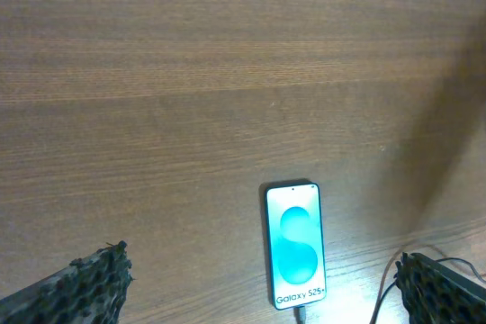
**Question:** Is the phone at column 292, row 201 to the gripper's left or to its right? Answer in JSON.
**Answer:** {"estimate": "right"}

**Question:** how far is the phone at column 292, row 201 in front of gripper along the direction its pointing
Report lengths in inches. Answer in JSON.
**Answer:** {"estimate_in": 9.7}

